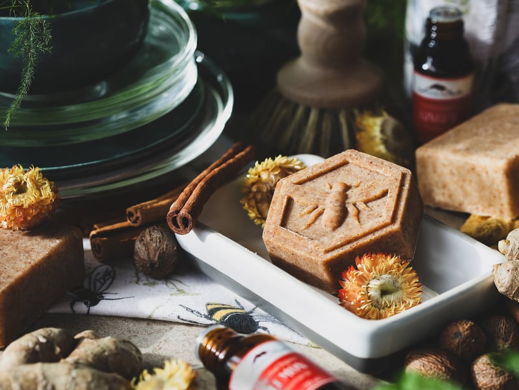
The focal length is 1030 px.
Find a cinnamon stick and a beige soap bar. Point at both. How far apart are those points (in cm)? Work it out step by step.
Cinnamon stick: at (206, 187), depth ≈ 53.0 cm
Beige soap bar: at (341, 216), depth ≈ 49.7 cm
Gap across the image ≈ 7.0 cm
Depth gap = 53.0 - 49.7 = 3.3 cm
Straight-line distance = √(gap across the image² + depth gap²) = √(7.0² + 3.3²) = 7.7 cm
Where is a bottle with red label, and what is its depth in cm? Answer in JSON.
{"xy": [441, 76], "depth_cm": 60.5}
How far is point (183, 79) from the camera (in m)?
0.58
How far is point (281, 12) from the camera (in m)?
0.68
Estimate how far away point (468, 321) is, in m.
0.46
